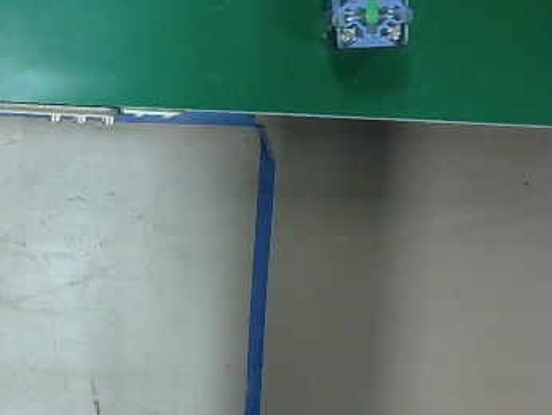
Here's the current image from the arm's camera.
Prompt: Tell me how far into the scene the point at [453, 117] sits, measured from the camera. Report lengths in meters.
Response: around 0.392 m

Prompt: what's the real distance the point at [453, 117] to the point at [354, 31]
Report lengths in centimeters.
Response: around 7.7 cm

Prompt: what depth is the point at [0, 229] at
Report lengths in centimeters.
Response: around 44.8 cm

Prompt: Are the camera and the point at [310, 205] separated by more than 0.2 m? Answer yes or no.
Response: yes

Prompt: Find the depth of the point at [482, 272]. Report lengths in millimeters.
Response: around 485 mm

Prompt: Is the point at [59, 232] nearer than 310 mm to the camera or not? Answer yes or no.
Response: no

